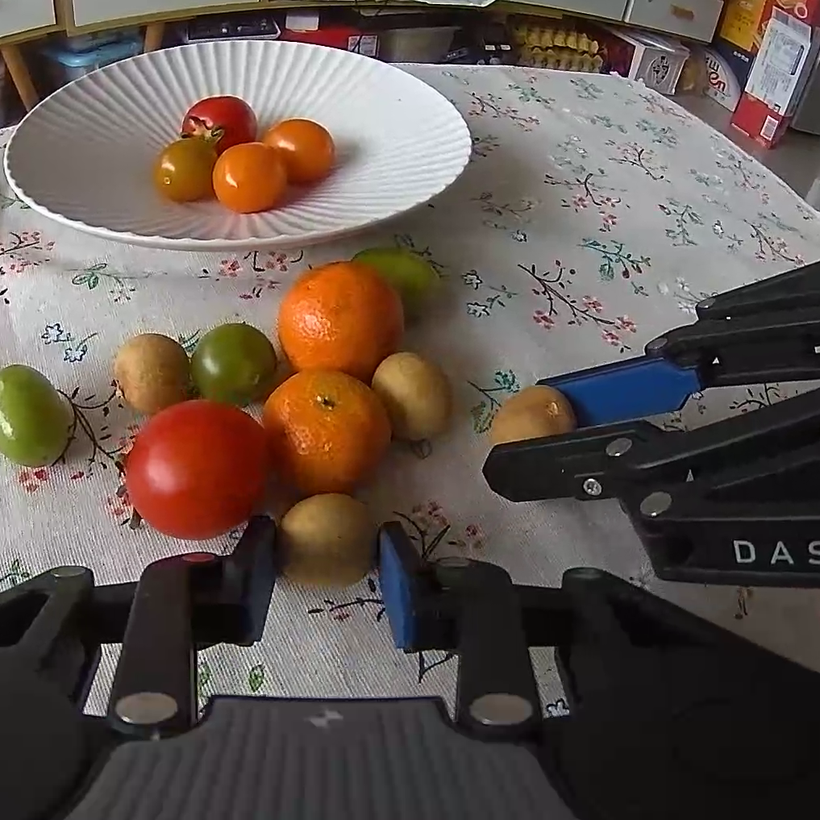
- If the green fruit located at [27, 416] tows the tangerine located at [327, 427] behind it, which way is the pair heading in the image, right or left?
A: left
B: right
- A
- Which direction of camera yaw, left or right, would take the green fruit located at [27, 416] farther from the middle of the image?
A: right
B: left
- A
